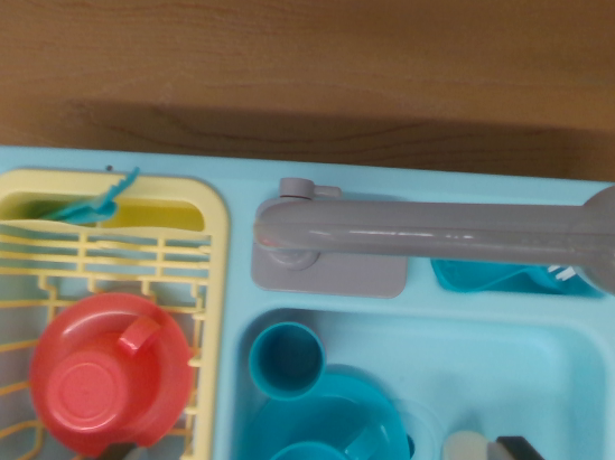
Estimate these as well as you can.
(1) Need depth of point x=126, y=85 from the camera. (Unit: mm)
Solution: approximately 500 mm
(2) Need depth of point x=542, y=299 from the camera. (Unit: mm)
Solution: approximately 374 mm
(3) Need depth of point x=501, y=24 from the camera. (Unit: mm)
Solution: approximately 489 mm
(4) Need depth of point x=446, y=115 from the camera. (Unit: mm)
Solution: approximately 486 mm
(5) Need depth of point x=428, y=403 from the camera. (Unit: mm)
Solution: approximately 435 mm
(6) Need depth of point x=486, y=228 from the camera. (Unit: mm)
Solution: approximately 195 mm
